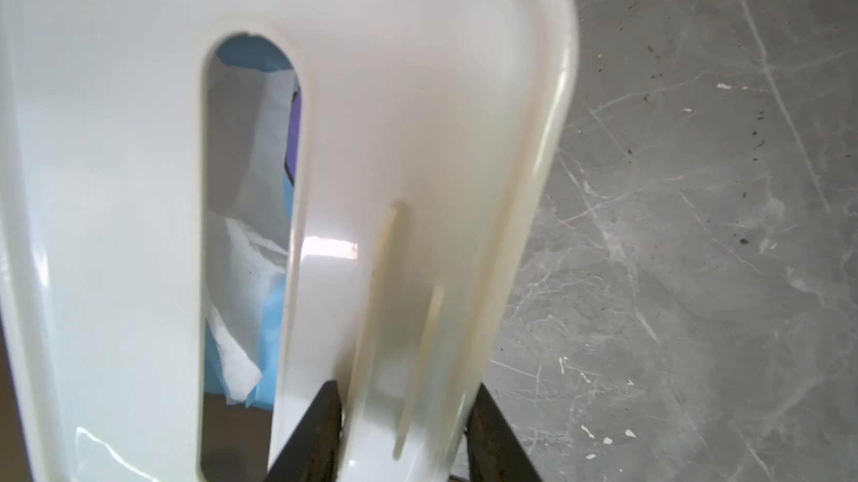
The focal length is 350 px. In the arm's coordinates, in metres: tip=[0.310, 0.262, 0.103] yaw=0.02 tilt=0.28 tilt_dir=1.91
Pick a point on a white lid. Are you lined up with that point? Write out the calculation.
White lid: pixel (102, 155)
Spot straight below the gripper: (399, 389)
Gap right in the image ≈ -0.075 m
Gap up in the image ≈ 0.060 m
Image right, in the arm's axes = (cos(yaw), sin(yaw)) = (cos(0.02), sin(0.02)) = (1.000, 0.020)
Image up, in the arm's axes = (-sin(yaw), cos(yaw)) = (-0.020, 1.000)
Move = gap right × image right + gap up × image up = -0.075 × (1.000, 0.020) + 0.060 × (-0.020, 1.000) = (-0.076, 0.058) m
Goal = tip + move = (0.310, 0.262) + (-0.076, 0.058) = (0.234, 0.320) m
Distance to move = √((-0.076)² + 0.058²) = 0.096 m
Lined up (within 0.02 m)? 0.096 ≥ 0.02, so no
